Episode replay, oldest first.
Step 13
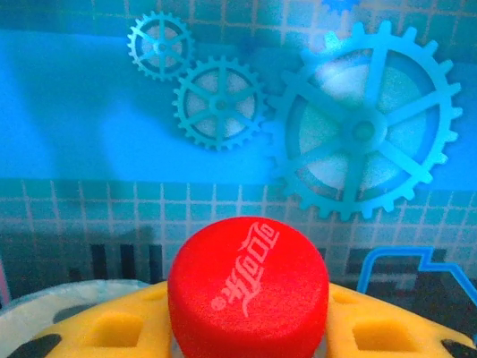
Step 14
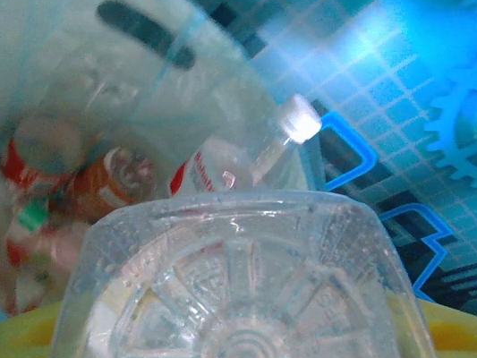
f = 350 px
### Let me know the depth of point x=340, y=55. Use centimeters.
36.3 cm

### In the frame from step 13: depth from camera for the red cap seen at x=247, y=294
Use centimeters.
6.7 cm

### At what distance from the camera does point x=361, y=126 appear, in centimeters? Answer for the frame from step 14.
42.9 cm

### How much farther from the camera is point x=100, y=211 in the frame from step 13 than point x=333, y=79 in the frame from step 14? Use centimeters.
12.1 cm

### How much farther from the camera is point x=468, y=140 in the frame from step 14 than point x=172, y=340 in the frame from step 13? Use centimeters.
35.4 cm

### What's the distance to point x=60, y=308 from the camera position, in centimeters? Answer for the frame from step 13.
43.4 cm

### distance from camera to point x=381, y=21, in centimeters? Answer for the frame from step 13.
43.0 cm

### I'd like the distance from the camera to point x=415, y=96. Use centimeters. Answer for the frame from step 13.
47.3 cm

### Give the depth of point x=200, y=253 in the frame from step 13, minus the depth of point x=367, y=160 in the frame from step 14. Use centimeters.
-39.6 cm

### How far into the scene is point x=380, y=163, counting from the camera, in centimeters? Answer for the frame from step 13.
51.1 cm

